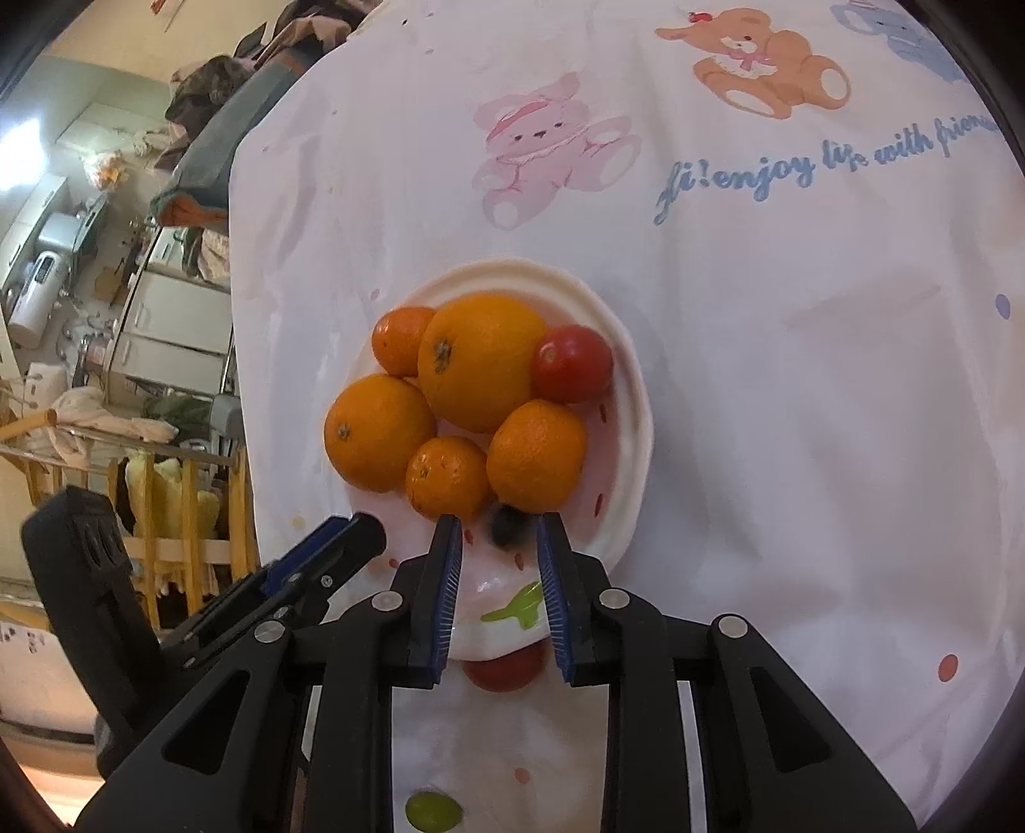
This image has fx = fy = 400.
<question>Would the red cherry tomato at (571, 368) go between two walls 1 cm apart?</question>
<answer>no</answer>
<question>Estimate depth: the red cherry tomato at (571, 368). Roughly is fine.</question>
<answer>5 in</answer>
